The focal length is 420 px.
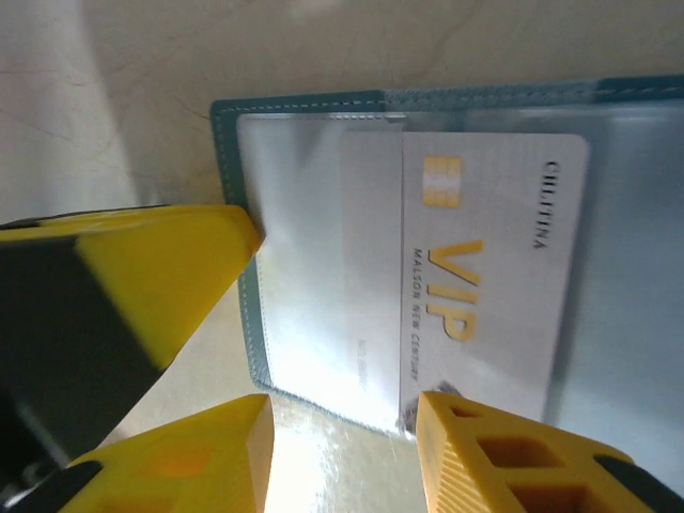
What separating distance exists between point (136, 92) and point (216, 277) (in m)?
0.08

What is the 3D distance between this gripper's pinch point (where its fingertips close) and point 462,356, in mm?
38

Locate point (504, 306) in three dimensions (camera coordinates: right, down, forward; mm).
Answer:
(40, 12, 101)

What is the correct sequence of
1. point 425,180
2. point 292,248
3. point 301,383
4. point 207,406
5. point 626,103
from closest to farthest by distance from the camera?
point 626,103 < point 425,180 < point 292,248 < point 301,383 < point 207,406

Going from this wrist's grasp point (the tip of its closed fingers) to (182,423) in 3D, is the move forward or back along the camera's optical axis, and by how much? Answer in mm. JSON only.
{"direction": "back", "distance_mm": 17}

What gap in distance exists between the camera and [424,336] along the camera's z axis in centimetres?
11.6

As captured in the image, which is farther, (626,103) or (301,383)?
(301,383)

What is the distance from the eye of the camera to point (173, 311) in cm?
9.8

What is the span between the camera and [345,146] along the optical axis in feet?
0.36

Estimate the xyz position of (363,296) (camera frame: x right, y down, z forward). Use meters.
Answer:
(0.008, 0.011, 0.123)

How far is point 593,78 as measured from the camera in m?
0.08

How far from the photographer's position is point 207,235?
108 mm

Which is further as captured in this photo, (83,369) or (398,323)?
(398,323)

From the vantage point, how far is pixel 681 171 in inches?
2.96

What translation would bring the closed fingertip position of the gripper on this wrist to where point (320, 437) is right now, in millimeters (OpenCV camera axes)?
(-8, 33, 66)

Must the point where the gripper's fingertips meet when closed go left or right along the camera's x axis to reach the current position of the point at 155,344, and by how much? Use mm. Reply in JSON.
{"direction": "left", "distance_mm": 43}

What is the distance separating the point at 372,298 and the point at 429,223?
0.03 meters

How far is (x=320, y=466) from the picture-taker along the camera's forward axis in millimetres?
165

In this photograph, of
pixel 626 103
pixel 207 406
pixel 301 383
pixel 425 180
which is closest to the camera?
pixel 626 103

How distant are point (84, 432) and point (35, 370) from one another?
0.02 metres

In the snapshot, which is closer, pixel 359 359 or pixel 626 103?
pixel 626 103

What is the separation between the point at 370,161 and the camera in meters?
0.11

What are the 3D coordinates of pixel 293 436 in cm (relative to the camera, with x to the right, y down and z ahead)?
(-1.7, 7.2, 16.8)

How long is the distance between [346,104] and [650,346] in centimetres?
8.7

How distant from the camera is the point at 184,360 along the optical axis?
18.8 centimetres

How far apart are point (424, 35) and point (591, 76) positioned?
0.04m

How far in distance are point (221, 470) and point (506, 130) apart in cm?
8.5
